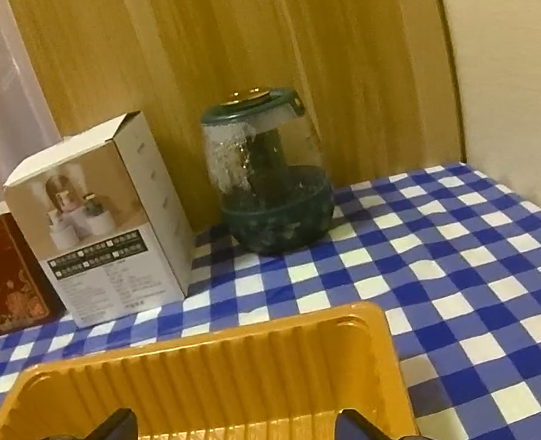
Operator: The spot at pixel 205,193 nearer to the lens than the orange tray @ 212,374? Answer in JSON.
Robot: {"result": false}
Operator: distance camera the spot at pixel 374,121
Measure in inches. Answer in JSON.
Robot: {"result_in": 22.6}
Operator: Please tell me whether the spot at pixel 349,316 or the spot at pixel 245,116 is farther from the camera. Answer in JSON.
Robot: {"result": "spot at pixel 245,116"}
Operator: Please tell me the depth of the spot at pixel 478,227 as seen from the camera. Measure in inches. Answer in JSON.
Robot: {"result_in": 17.4}
Operator: How far off is the spot at pixel 102,315 from whoever took this picture, in inches? Answer in JSON.
Robot: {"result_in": 18.1}
Operator: What distance is the spot at pixel 341,407 from the camera at, in inches? Answer in JSON.
Robot: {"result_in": 10.9}
Operator: What's the 3D distance the spot at pixel 349,316 to the spot at pixel 341,407, in inches? Answer in JSON.
Robot: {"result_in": 2.6}
Operator: Measure the spot at pixel 374,121 to the orange tray @ 212,374, straight line. Measure in inches. Answer in JSON.
Robot: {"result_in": 16.2}
